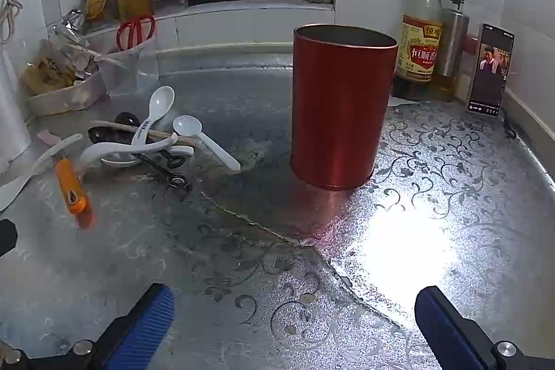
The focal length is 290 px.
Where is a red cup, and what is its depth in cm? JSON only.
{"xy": [343, 67], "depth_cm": 19.7}
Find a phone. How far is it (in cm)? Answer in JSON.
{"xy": [495, 41], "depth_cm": 33.3}
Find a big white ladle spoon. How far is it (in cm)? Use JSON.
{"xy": [186, 124], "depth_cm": 34.8}
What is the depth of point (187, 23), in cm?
45.2
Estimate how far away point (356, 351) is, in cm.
17.3
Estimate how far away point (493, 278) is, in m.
0.206
